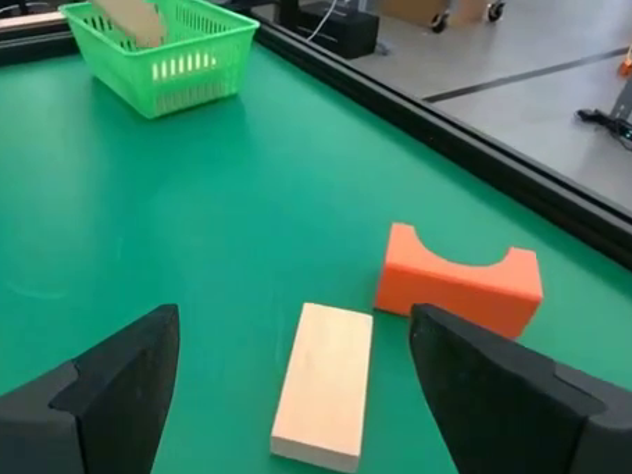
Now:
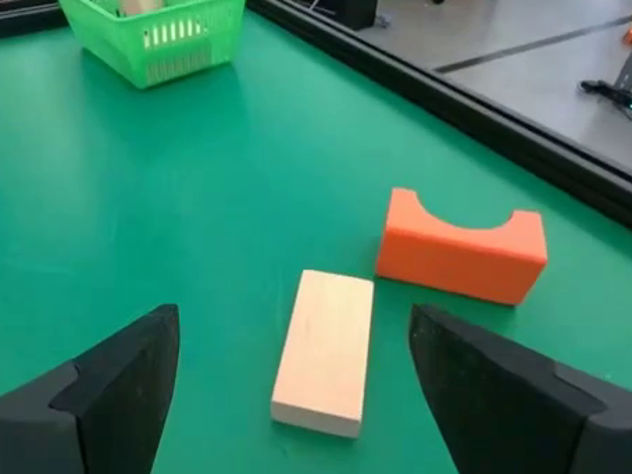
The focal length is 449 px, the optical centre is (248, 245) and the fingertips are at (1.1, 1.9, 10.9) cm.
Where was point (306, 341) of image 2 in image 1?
[306, 375]
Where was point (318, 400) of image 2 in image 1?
[318, 435]
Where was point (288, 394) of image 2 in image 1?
[287, 429]
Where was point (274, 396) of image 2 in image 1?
[274, 431]
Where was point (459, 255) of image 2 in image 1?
[456, 291]
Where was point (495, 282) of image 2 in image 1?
[491, 318]
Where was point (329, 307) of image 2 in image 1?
[329, 341]
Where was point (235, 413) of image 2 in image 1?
[235, 446]
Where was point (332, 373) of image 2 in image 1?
[331, 408]
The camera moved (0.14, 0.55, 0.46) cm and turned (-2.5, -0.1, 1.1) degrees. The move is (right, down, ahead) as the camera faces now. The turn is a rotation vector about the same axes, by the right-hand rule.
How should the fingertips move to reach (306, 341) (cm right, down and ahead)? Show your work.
Same point in image 1: (306, 375)
Lens distortion: small
Corrected for the turn = (306, 375) rotated by (2.5, 0.1, -1.1) degrees = (308, 353)
Shift in y = 353 − 341 = 12 px
Pixels from centre = 353 − 245 = 108 px
Depth = (focal length × move down − pixels from centre × move ahead) ÷ shift = (449 × 0.55 − 108 × 0.46) ÷ 12 = (246.95 − 49.68) ÷ 12 = 197.27 ÷ 12 = 16.4 cm
Right of the camera = (x − centre x) × depth ÷ focal length = (306 − 248) × 16.4 ÷ 449 = 2.1 cm
Down from the camera = (y − centre y) × depth ÷ focal length = (341 − 245) × 16.4 ÷ 449 = 3.5 cm
Offset = (right, down, depth) − fingertips = (2.1, 3.5, 16.4) − (1.1, 1.9, 10.9) = (1.0, 1.6, 5.5) cm
Between the fingers? no
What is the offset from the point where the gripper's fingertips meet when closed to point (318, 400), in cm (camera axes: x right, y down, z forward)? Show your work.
Same point in image 1: (318, 435)
Lens distortion: small
Corrected for the turn = (318, 435) rotated by (2.5, 0.1, -1.1) degrees = (321, 411)
Shift in y = 411 − 400 = 11 px
Pixels from centre = 411 − 245 = 166 px
Depth = (focal length × move down − pixels from centre × move ahead) ÷ shift = (449 × 0.55 − 166 × 0.46) ÷ 11 = (246.95 − 76.36) ÷ 11 = 170.59 ÷ 11 = 15.5 cm
Right of the camera = (x − centre x) × depth ÷ focal length = (318 − 248) × 15.5 ÷ 449 = 2.4 cm
Down from the camera = (y − centre y) × depth ÷ focal length = (400 − 245) × 15.5 ÷ 449 = 5.4 cm
Offset = (right, down, depth) − fingertips = (2.4, 5.4, 15.5) − (1.1, 1.9, 10.9) = (1.3, 3.5, 4.6) cm
Between the fingers? no
